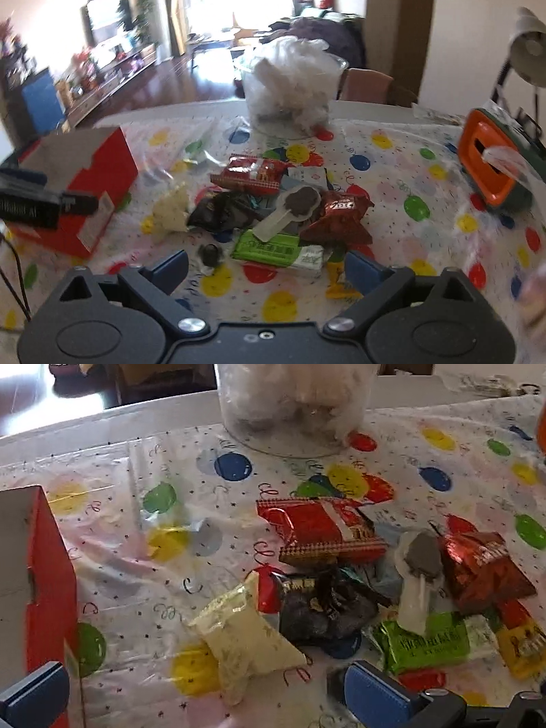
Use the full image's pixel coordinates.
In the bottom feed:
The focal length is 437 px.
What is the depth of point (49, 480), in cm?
49.1
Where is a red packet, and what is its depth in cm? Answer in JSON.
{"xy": [323, 529], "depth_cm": 36.0}
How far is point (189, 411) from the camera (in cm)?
58.5
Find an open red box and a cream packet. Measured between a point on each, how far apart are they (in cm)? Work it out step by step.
Open red box: at (48, 570), depth ≈ 29.0 cm
Cream packet: at (248, 646), depth ≈ 29.5 cm
Offset across the image ≈ 14.9 cm
Depth offset = 29.5 - 29.0 = 0.5 cm
Straight-line distance = √(offset across the image² + depth offset²) = √(14.9² + 0.5²) = 14.9 cm
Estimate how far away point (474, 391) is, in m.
0.65
